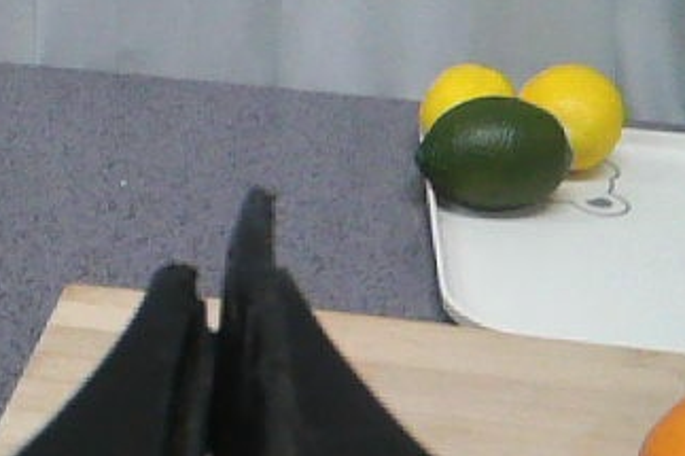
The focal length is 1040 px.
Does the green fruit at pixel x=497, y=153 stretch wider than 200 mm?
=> No
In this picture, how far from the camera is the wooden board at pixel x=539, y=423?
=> 42.1 cm
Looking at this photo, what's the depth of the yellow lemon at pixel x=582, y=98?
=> 65.0 cm
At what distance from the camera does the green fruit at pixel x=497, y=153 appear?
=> 58.7 cm
